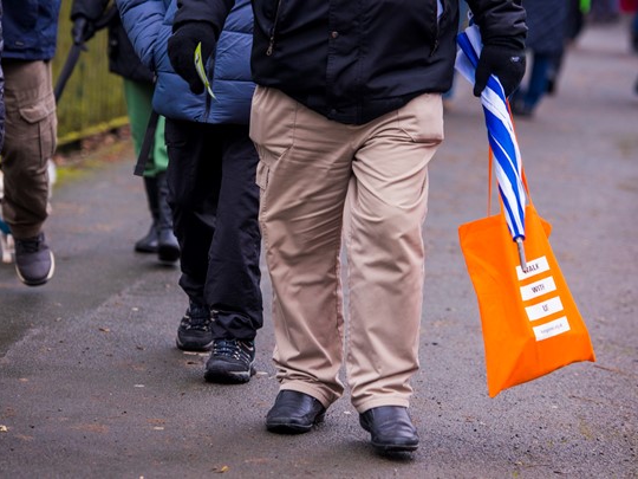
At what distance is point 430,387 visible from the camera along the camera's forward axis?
1006 cm

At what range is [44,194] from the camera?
1175 cm

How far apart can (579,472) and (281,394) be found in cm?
98

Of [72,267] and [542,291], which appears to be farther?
[72,267]

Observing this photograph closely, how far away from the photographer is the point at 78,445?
26.9 ft

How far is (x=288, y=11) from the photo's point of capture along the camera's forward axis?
8.06 meters

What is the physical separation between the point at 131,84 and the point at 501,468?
16.9 feet

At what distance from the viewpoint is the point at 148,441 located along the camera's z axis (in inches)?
329

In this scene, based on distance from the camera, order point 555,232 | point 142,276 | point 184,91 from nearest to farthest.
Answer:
point 184,91 → point 142,276 → point 555,232

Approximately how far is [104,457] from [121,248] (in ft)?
20.7

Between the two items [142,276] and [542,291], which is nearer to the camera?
[542,291]

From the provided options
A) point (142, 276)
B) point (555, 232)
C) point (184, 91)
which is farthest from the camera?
point (555, 232)

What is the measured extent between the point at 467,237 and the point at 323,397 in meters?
0.70

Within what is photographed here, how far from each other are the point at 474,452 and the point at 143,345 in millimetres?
2411

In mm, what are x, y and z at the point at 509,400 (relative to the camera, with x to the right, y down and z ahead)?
(682, 574, 9861)

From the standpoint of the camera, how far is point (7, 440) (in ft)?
26.9

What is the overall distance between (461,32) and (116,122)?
13.5 metres

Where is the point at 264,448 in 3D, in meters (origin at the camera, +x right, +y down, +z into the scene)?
(-0.17, 0.63, 8.30)

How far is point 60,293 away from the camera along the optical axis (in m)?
12.2

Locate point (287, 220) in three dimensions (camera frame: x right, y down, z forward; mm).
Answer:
(-96, -58, 8478)

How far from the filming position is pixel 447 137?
2382cm

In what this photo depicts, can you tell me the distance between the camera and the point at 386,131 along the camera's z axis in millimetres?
8116

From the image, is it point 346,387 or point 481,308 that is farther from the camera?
point 346,387
